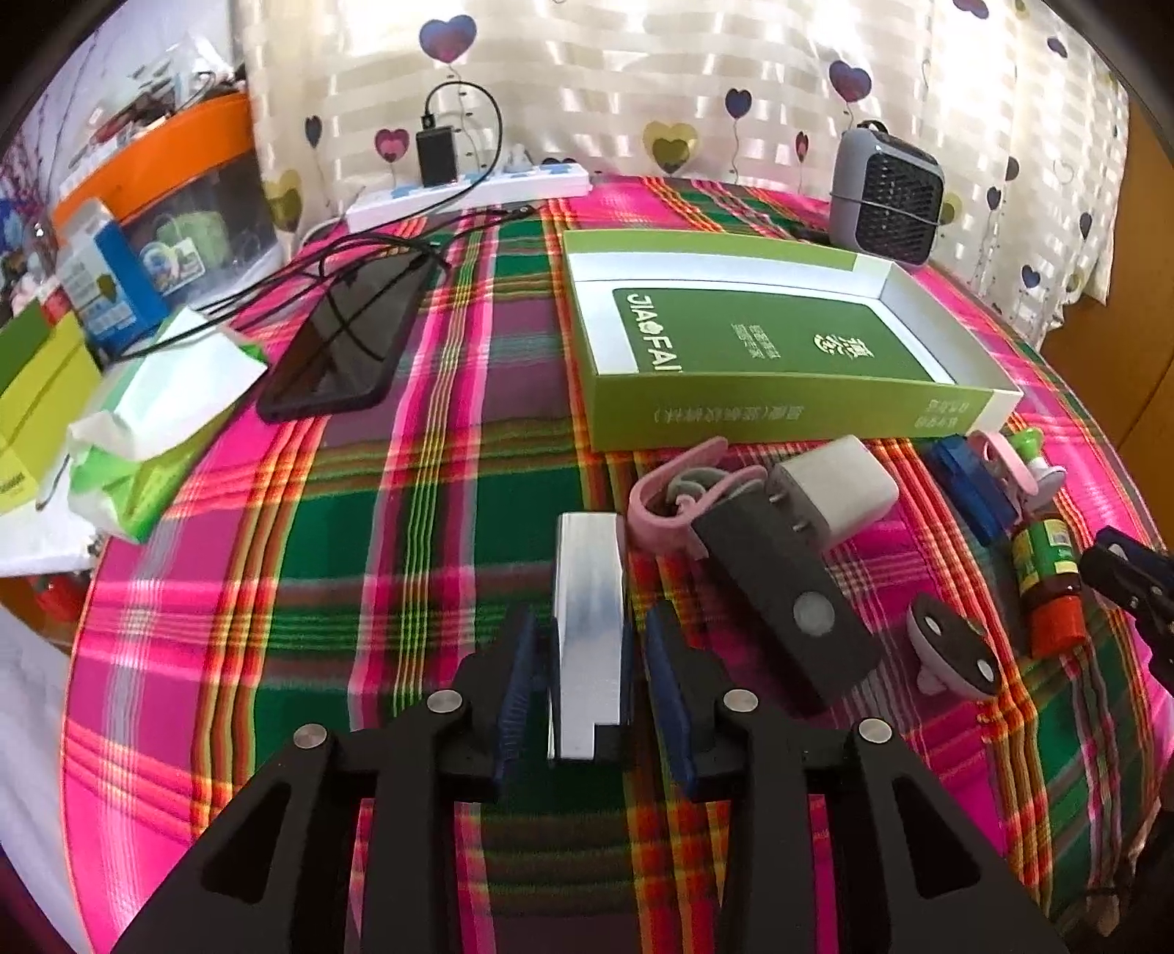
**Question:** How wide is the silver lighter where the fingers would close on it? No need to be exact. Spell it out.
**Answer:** two centimetres

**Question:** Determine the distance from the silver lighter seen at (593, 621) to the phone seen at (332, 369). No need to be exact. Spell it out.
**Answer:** eighteen centimetres

